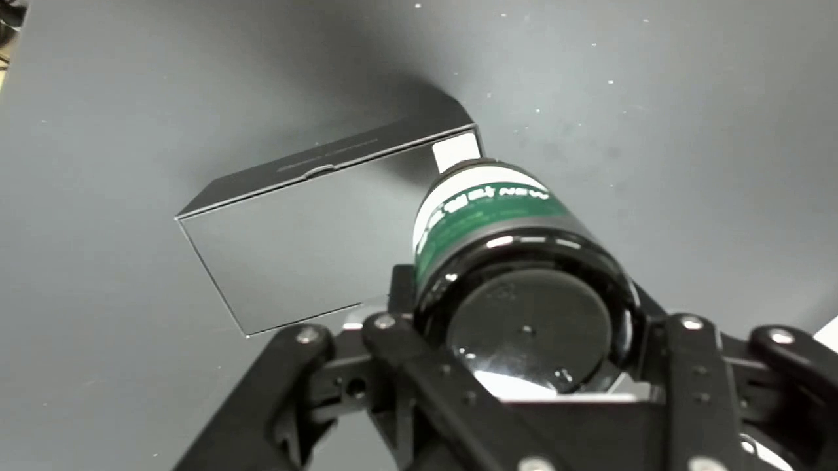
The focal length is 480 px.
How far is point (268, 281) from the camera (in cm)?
33.0
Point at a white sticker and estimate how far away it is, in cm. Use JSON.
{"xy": [458, 149], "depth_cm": 29.7}
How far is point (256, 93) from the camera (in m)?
0.350
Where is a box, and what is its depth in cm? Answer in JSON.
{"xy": [298, 224], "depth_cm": 31.3}
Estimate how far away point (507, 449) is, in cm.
7.2
